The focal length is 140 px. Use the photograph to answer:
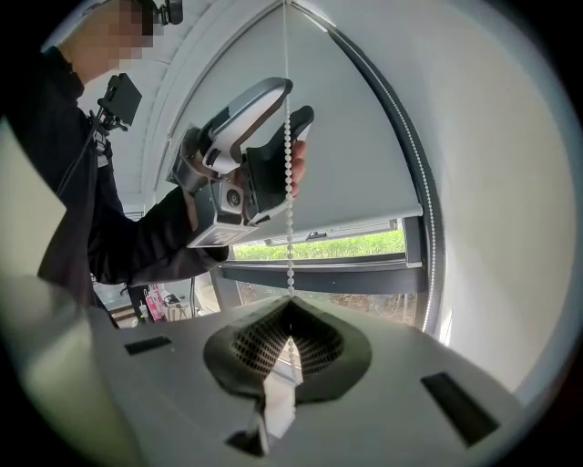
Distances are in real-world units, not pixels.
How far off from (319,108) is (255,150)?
312 mm

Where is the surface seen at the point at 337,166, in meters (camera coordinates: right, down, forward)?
(0.112, -0.157, 0.309)

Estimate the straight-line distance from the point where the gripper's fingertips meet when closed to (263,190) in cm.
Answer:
10.8

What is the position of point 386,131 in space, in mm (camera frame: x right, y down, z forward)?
(211, -220, 230)

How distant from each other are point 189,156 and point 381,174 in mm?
334

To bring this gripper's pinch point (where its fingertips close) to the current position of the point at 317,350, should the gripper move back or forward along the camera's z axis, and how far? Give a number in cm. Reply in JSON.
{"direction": "back", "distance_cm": 3.5}

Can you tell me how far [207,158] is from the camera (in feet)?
0.371

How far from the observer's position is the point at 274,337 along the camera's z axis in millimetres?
81

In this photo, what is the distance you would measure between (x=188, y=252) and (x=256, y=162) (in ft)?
0.468

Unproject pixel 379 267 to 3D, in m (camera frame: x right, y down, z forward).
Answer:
(0.206, 0.086, 0.286)

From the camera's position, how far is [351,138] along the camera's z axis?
277 millimetres

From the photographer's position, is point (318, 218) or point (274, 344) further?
point (318, 218)

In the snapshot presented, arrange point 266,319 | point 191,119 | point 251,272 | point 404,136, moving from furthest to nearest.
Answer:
point 191,119
point 251,272
point 404,136
point 266,319

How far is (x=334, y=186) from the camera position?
321 millimetres

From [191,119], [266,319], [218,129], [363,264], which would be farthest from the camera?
[191,119]

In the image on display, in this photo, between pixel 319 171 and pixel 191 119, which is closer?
pixel 319 171

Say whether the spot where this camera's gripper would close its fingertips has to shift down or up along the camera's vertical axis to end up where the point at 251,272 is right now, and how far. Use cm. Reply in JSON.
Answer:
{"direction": "down", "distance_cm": 12.2}

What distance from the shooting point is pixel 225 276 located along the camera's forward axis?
28.16 inches

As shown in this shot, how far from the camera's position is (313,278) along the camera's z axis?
393 millimetres

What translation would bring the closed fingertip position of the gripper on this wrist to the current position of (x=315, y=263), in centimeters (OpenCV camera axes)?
(7.8, 4.2, 29.0)

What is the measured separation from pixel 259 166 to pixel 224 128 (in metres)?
0.057

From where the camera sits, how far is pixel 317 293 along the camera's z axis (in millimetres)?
395

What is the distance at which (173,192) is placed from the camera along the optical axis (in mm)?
144

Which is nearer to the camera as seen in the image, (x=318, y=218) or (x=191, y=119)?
(x=318, y=218)

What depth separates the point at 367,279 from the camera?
30.8cm

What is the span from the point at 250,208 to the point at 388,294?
361 millimetres

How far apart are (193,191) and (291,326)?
0.157 meters
